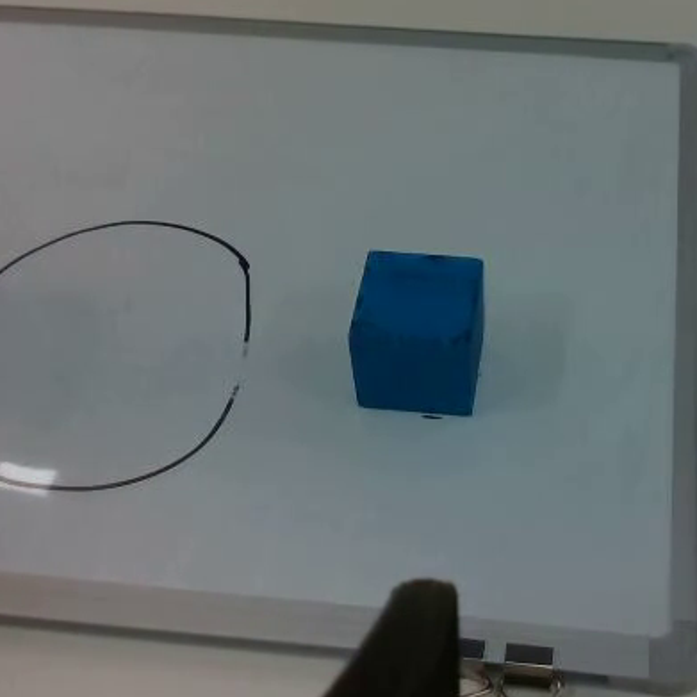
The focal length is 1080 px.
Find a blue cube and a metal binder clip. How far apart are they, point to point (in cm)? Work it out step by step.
Blue cube: pixel (418, 334), depth: about 42.6 cm
Metal binder clip: pixel (524, 690), depth: about 39.4 cm
Gap across the image: about 13.7 cm
Depth gap = 42.6 - 39.4 = 3.2 cm
Distance = sqrt(gap across the image^2 + depth gap^2) = sqrt(13.7^2 + 3.2^2) = 14.1 cm
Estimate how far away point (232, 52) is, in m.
0.636
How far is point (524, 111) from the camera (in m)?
0.598
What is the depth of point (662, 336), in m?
0.494
